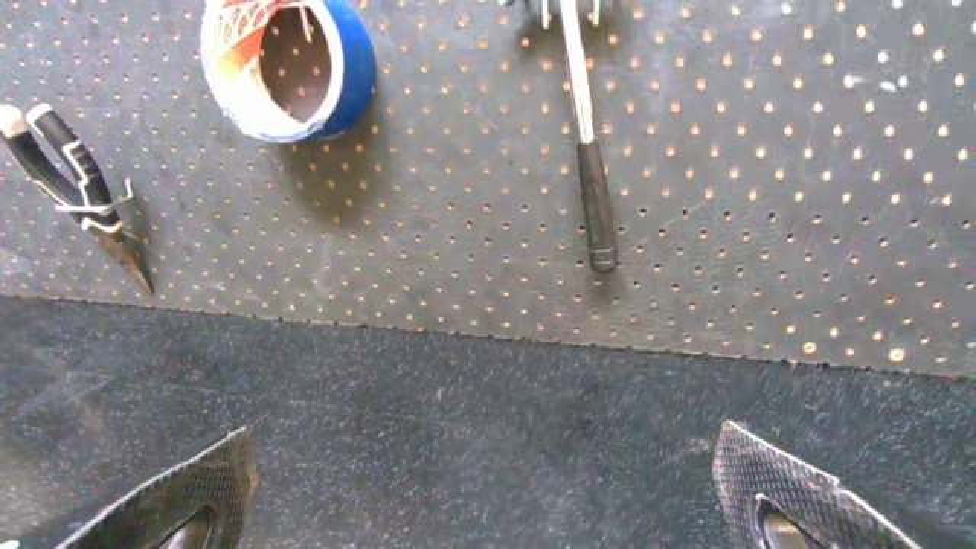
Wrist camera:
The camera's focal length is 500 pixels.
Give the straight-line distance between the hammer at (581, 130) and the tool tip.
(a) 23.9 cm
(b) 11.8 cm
a

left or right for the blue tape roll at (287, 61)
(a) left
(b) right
a

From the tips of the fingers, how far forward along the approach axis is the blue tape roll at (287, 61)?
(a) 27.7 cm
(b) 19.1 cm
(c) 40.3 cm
a

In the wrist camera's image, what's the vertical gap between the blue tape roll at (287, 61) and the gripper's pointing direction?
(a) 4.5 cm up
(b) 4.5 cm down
a

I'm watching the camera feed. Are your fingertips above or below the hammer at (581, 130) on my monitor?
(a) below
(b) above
a

